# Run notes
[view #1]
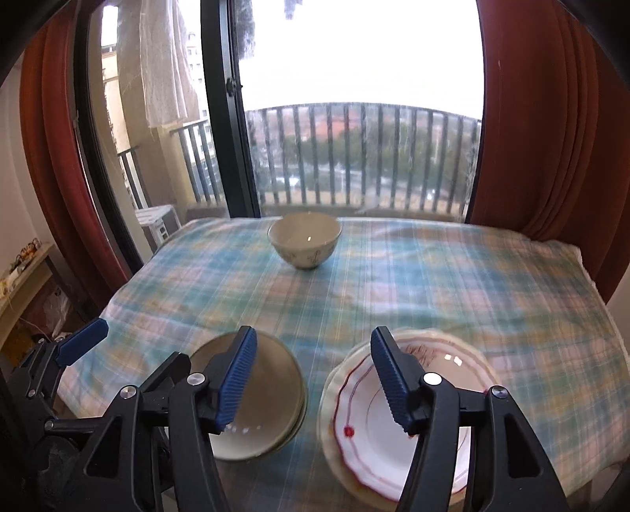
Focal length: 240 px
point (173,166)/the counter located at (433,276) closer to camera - The counter located at (433,276).
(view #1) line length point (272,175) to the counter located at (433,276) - 22 in.
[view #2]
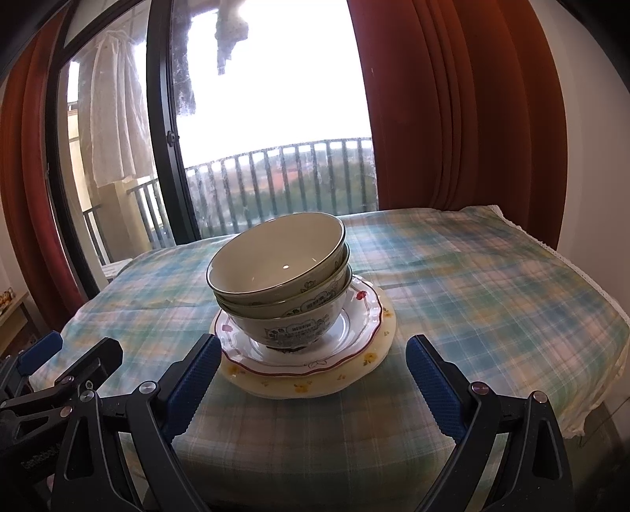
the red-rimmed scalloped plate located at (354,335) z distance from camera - 9 in.
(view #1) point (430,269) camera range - 16 in.
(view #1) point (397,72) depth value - 17 in.
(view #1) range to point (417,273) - 16 in.
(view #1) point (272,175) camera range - 28 in.
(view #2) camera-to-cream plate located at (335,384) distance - 7 in.
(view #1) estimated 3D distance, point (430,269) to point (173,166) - 101 in.
